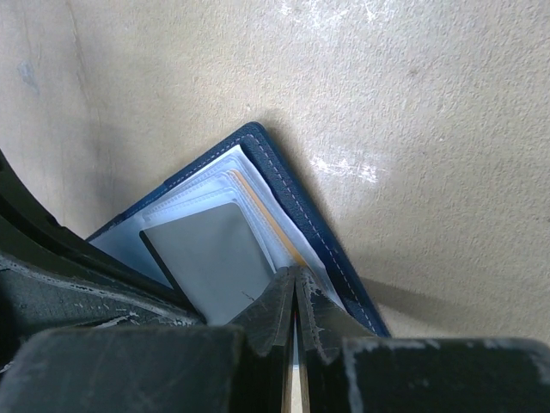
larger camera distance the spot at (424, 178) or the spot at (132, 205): The spot at (132, 205).
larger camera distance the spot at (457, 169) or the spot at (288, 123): The spot at (288, 123).
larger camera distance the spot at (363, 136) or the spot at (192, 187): The spot at (192, 187).
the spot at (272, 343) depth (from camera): 73mm.
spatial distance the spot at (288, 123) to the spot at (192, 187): 52mm.
